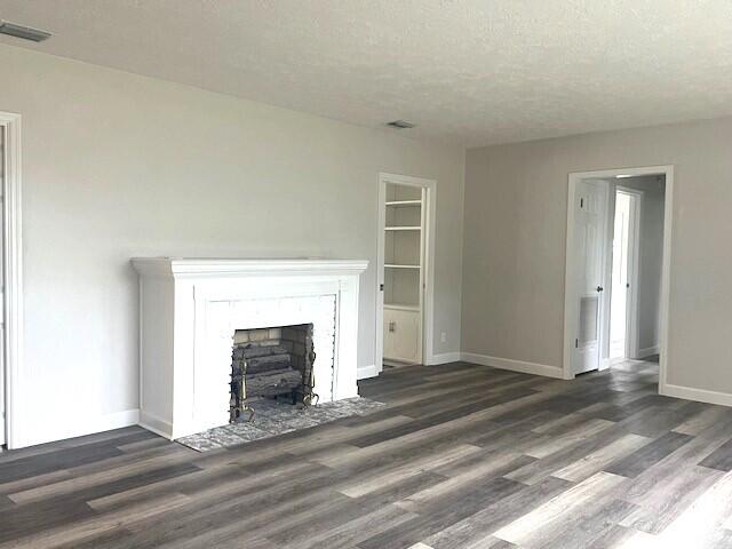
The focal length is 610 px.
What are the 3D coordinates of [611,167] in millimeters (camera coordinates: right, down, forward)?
(2334, -1017, 5848)

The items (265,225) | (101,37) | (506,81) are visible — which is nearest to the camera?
(101,37)

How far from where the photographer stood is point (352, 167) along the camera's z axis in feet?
19.1

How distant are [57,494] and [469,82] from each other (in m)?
3.53

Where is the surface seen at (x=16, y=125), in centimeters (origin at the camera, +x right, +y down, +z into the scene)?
(-212, -90, 372)

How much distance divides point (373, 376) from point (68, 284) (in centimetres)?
307

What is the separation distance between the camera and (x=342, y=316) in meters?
5.05

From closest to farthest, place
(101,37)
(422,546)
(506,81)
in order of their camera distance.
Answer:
(422,546), (101,37), (506,81)

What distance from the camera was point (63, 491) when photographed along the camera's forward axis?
3135 millimetres

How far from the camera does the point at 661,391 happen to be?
18.2 feet

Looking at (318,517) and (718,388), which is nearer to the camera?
(318,517)

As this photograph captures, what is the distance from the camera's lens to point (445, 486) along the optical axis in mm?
3289

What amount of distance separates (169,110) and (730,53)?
143 inches

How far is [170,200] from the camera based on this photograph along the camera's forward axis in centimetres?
446

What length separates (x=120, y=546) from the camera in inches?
101

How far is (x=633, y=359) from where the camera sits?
7.46 meters

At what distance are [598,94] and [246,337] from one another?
322 centimetres

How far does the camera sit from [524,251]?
653 centimetres

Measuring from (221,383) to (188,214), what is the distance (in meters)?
1.29

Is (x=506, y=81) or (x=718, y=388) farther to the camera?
(x=718, y=388)

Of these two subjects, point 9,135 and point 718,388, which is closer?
point 9,135

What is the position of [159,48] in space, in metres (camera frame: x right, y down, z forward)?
(-1.24, -1.36, 3.69)

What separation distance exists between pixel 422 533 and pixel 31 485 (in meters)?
2.05
